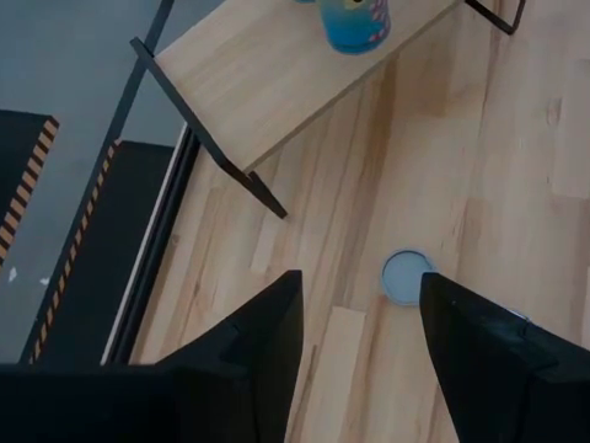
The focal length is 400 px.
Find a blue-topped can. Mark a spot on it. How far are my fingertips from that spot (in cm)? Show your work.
Where the fingertips would meet: at (370, 295), depth: about 11.0 cm
Blue-topped can: at (357, 19), depth: about 36.1 cm
Ahead = object depth - fingertip depth = 36.1 - 11.0 = 25.1 cm
Right of the fingertips: about 1.1 cm
Down from the fingertips: about -20.7 cm
Straight-line distance = sqrt(ahead^2 + right^2 + down^2) = sqrt(25.1^2 + 1.1^2 + (-20.7)^2) = 32.6 cm
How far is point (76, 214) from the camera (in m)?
1.60
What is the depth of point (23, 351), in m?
1.48
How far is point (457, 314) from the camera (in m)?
0.08
